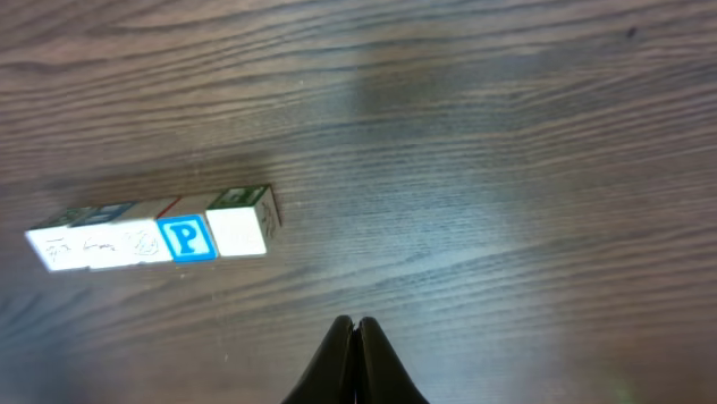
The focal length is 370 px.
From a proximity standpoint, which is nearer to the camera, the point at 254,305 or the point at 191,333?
the point at 254,305

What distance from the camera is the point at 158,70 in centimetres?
19.9

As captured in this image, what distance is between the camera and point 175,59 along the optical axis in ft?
0.639

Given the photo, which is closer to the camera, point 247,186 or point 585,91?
point 585,91

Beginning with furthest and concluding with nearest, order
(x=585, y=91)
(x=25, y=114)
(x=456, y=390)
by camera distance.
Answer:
(x=456, y=390) > (x=25, y=114) > (x=585, y=91)

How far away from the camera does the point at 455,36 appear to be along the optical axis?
0.580ft

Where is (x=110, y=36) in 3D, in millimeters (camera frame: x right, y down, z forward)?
(-132, -88, 193)

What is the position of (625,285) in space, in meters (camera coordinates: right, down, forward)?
(0.165, 0.052, 0.227)

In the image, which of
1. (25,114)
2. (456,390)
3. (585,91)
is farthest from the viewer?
(456,390)

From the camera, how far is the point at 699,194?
0.198m

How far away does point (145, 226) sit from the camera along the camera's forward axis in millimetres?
209

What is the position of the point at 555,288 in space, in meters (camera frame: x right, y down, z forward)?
(0.125, 0.055, 0.234)

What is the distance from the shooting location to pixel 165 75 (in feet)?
0.653

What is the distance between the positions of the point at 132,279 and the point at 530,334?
288 millimetres

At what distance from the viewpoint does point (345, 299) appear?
25.6 centimetres

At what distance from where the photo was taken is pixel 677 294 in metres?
0.226

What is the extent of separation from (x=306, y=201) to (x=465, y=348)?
0.157 meters

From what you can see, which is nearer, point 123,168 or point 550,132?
point 550,132

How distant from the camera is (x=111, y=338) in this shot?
302 mm

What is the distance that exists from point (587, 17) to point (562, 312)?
0.176 meters

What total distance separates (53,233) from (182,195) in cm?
7.7

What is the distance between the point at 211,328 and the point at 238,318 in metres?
0.028

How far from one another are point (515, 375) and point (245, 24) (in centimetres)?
29.0
